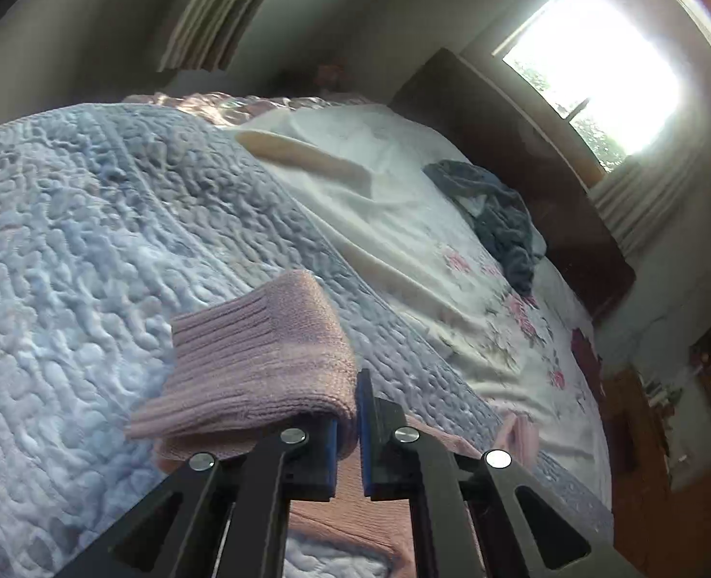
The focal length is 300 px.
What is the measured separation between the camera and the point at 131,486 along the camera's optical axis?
11.1 centimetres

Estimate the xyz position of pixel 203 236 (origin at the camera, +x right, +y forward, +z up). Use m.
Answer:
(-0.152, 0.266, 0.054)

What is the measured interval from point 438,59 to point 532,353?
59.66 inches

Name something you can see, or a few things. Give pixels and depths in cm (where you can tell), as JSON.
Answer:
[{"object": "dark garment", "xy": [502, 214], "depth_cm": 100.1}, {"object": "quilted bedspread", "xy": [82, 224]}, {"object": "sleeve", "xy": [261, 359]}, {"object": "floral sheet", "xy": [420, 243], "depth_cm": 60.6}]

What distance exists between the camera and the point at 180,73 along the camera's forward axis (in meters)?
0.647

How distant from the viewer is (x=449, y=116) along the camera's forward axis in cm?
132.6

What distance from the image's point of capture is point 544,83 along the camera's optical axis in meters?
1.154

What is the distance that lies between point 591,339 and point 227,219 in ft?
5.503

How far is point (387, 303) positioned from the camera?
420mm

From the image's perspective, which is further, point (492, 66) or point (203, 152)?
point (492, 66)

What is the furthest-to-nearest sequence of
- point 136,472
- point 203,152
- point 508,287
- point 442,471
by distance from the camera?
point 508,287 → point 203,152 → point 136,472 → point 442,471

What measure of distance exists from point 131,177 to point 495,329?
2.377 ft

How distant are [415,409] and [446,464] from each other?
0.985 ft

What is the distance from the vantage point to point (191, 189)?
279mm

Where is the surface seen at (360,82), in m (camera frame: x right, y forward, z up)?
(0.038, 1.369, 1.152)

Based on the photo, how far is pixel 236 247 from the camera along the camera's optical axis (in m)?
0.290

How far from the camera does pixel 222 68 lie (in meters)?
0.759
